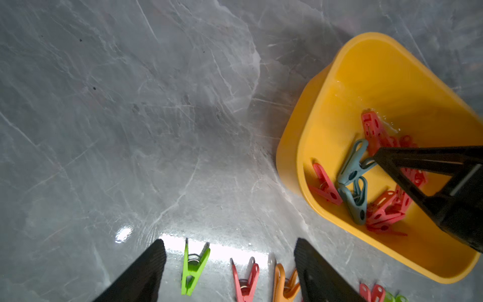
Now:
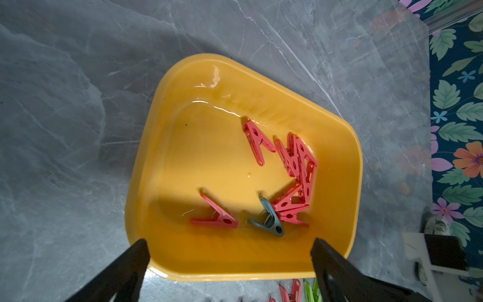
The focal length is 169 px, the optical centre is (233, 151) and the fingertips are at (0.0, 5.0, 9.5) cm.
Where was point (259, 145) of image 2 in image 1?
[376, 137]
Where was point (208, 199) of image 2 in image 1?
[322, 170]
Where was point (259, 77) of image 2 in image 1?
[417, 62]
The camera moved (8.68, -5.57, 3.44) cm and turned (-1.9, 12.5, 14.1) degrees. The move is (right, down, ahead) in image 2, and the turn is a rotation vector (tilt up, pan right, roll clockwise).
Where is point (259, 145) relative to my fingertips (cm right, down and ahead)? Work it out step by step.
Same point in image 1: (376, 137)
Lens distortion: small
With the camera's turn undone = (376, 137) rotated by (1.9, -12.5, -14.1) degrees = (316, 108)
Disparity in x = 316 − 259 = 57 px
Pixels from centre = 316 − 233 = 83 px
Depth = (focal length × move right − pixels from centre × move ahead) / disparity = (169 × 8.68 − 83 × 3.44) / 57 = (1466.92 − 285.52) / 57 = 1181.4 / 57 = 20.7 cm
Right of the camera = (x − centre x) × depth / focal length = (259 − 233) × 20.7 / 169 = 3.2 cm
Down from the camera = (y − centre y) × depth / focal length = (145 − 151) × 20.7 / 169 = -0.7 cm
Offset = (right, down, depth) − fingertips = (3.2, -0.7, 20.7) − (0.0, 5.0, 9.5) = (3.2, -5.7, 11.2) cm
Between the fingers? no
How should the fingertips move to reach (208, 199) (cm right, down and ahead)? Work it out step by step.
Same point in image 1: (322, 170)
Lens distortion: small
With the camera's turn undone = (322, 170) rotated by (1.9, -12.5, -14.1) degrees = (280, 147)
Disparity in x = 280 − 208 = 72 px
Pixels from centre = 280 − 233 = 47 px
Depth = (focal length × move right − pixels from centre × move ahead) / disparity = (169 × 8.68 − 47 × 3.44) / 72 = (1466.92 − 161.68) / 72 = 1305.24 / 72 = 18.1 cm
Right of the camera ≈ -2.7 cm
Down from the camera ≈ 4.8 cm
Offset = (right, down, depth) − fingertips = (-2.7, 4.8, 18.1) − (0.0, 5.0, 9.5) = (-2.7, -0.2, 8.6) cm
Between the fingers? no
